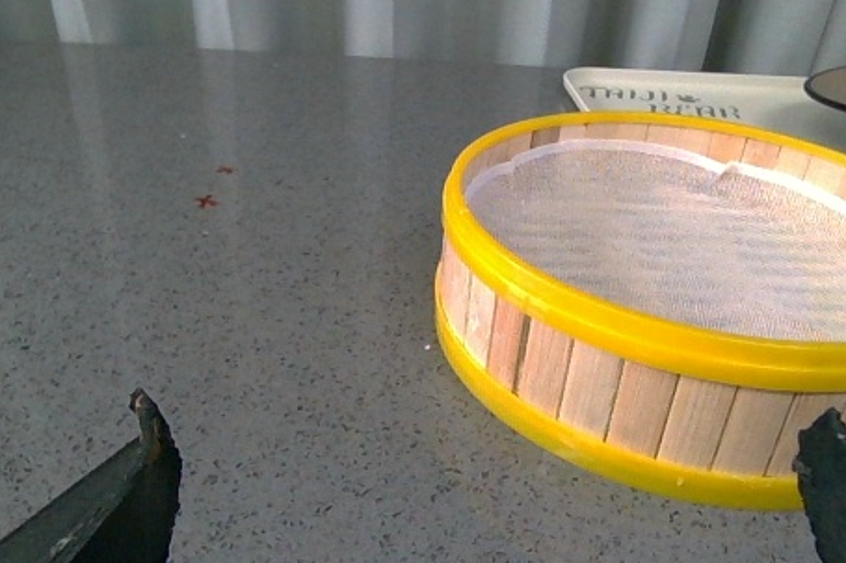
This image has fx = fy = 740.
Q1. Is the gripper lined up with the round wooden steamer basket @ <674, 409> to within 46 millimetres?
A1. No.

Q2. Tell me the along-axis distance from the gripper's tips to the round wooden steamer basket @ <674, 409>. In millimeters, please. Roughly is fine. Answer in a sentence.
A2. Only counting the approach direction, the round wooden steamer basket @ <674, 409> is forward of the fingertip plane by 112 millimetres.

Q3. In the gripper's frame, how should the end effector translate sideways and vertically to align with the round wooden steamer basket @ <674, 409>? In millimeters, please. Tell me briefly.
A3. You'd move 75 millimetres to the right and 83 millimetres down.

